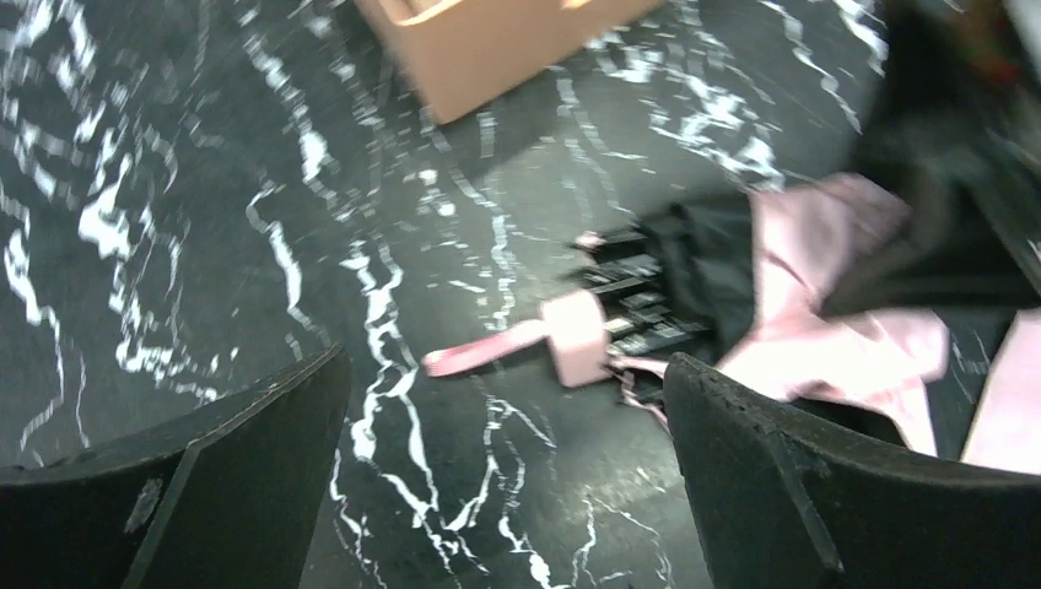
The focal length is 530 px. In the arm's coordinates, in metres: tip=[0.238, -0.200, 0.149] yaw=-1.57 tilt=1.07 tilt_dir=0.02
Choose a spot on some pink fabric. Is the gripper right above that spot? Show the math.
Pink fabric: pixel (1003, 447)
Spot straight below the gripper: (516, 381)
Gap right in the picture ≈ 0.244 m
Gap up in the picture ≈ -0.034 m
Picture right, in the arm's axes = (cos(yaw), sin(yaw)) = (cos(-1.57), sin(-1.57)) = (0.001, -1.000)
Picture up, in the arm's axes = (-sin(yaw), cos(yaw)) = (1.000, 0.001)
Move = gap right × picture right + gap up × picture up = 0.244 × (0.001, -1.000) + (-0.034) × (1.000, 0.001) = (-0.034, -0.244) m
New position = tip + move = (0.238, -0.200) + (-0.034, -0.244) = (0.204, -0.444) m
Distance to move = √((-0.034)² + (-0.244)²) = 0.246 m
Lined up (within 0.02 m)? 0.246 ≥ 0.02, so no
